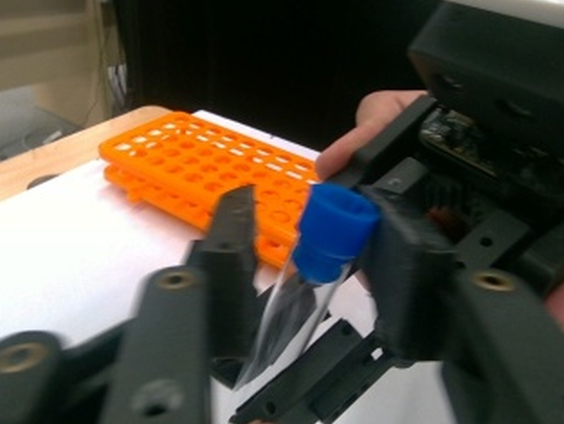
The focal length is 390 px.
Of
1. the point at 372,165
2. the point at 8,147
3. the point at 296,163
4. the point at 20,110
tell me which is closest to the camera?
the point at 372,165

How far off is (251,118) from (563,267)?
1289 millimetres

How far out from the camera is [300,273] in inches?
3.28

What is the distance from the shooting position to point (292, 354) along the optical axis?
101 mm

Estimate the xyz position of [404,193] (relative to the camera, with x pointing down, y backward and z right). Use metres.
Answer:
(-0.005, -0.119, 0.037)

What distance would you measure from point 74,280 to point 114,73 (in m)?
1.681

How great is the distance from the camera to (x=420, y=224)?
0.266 feet

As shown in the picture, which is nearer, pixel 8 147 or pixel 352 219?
pixel 352 219

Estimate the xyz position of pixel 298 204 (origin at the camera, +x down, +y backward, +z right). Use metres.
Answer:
(-0.006, -0.338, 0.014)

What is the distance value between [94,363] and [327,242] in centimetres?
4.9

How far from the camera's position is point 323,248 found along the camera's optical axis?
8.3 centimetres

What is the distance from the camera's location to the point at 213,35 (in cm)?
127.5

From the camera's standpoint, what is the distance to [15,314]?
0.267m

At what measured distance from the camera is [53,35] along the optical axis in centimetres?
146.4

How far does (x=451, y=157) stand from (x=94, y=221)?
0.331 m

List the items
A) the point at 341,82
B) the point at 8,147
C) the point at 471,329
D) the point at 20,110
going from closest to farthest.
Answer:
the point at 471,329 < the point at 341,82 < the point at 8,147 < the point at 20,110

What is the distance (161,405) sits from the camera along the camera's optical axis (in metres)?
0.048

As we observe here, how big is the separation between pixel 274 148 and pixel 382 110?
0.273 meters

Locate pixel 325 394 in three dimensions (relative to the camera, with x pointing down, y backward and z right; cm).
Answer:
(4.7, -10.0, 1.1)

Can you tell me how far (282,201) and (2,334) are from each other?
0.225m

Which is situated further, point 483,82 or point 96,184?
point 96,184

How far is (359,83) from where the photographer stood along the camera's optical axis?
101.7cm
